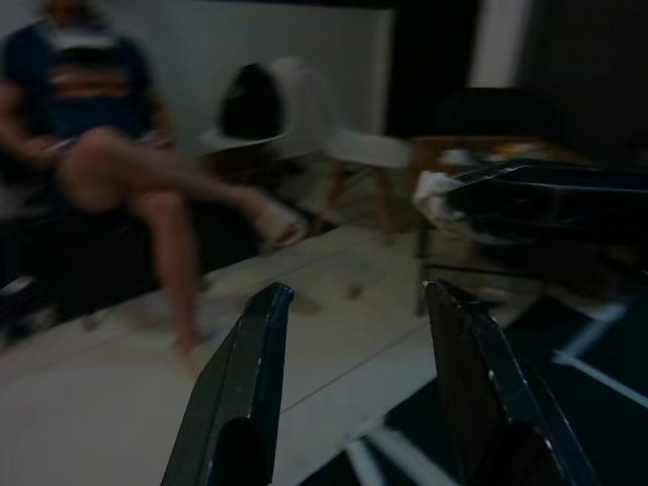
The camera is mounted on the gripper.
Operator: What's the spatial distance between pixel (444, 188) and pixel (568, 447) (inches)? Tell me briefly.
Robot: Around 3.4 in, point to point.
Operator: Guess how far pixel (520, 220) is from the lens. (in inches) Tell me briefly.
Robot: Roughly 5.2 in from the viewpoint.
Operator: I want to know how far pixel (480, 178) is from the camera. (in inches) Answer in a sentence.
Robot: Its depth is about 5.3 in.
Operator: how about pixel (97, 33), is it farther than 30 in from the camera
Answer yes or no.
Robot: Yes.
Operator: So how far away from us is pixel (568, 447) in this picture (inches)? Tell me briefly.
Robot: 2.4 in or so.
Operator: How far would I have to move to get from pixel (570, 439) to pixel (97, 33) in a straight line (inches)? Tell me briefly.
Robot: About 54.7 in.
Operator: Let me know the depth of pixel (487, 183). (in inches) Tell me briefly.
Robot: Roughly 5.2 in.
